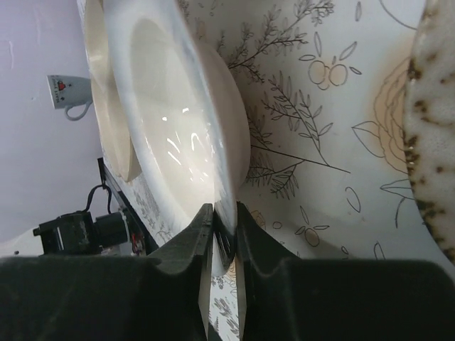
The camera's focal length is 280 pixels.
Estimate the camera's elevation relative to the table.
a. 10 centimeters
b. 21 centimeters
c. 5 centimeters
a.
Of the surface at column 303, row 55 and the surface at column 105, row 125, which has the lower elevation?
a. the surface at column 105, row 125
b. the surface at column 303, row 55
b.
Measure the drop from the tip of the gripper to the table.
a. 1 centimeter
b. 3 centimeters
b.
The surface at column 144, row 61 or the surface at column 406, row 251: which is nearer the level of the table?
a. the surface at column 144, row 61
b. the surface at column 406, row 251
b.
